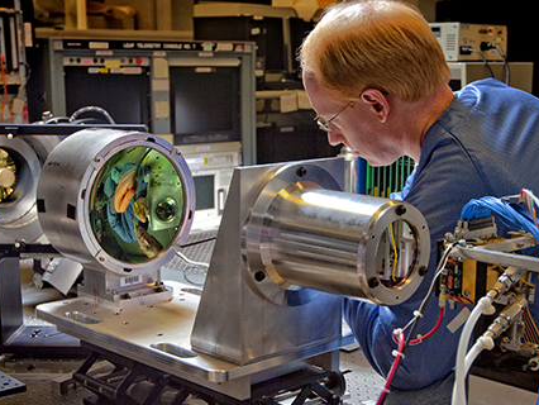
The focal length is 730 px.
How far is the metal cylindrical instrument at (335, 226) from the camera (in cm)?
109.2
